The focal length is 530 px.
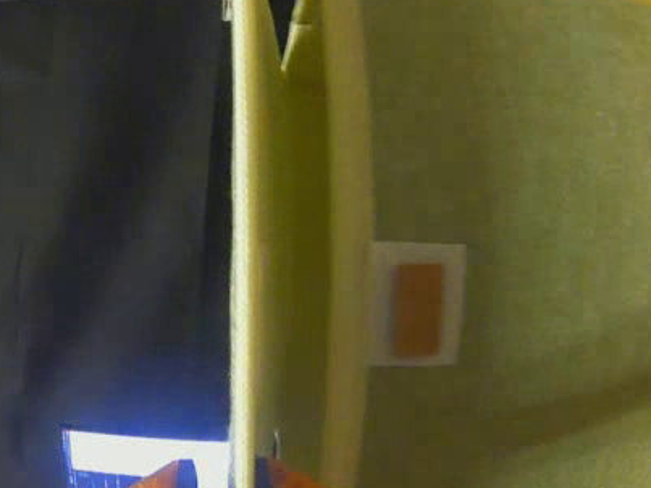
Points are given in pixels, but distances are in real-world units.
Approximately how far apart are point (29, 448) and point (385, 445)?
3.901 feet

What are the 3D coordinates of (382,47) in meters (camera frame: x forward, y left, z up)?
(0.160, -0.020, 0.071)

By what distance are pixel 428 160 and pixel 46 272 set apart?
3.457 ft

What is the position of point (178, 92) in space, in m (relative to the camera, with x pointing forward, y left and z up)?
(1.026, 0.294, 0.361)

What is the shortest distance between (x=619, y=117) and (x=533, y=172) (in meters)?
0.051

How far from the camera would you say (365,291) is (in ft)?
0.524

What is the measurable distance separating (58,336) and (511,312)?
3.513ft

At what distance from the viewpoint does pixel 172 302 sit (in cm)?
103.3

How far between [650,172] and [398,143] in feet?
0.353

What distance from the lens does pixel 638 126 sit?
0.177 m

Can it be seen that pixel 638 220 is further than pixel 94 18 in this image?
No

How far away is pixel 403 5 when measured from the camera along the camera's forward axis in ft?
0.528

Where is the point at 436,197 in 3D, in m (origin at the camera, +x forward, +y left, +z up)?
(0.163, -0.035, 0.016)

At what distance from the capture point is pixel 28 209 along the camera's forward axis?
3.290 ft

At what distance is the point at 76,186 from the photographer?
3.323 feet

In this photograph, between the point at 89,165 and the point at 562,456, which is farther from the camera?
the point at 89,165

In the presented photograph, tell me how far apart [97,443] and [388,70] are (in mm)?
1011

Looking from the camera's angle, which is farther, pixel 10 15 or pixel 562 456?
pixel 10 15

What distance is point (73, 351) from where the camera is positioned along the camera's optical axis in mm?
1016

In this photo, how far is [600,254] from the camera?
173 millimetres

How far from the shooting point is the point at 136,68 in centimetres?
101.6
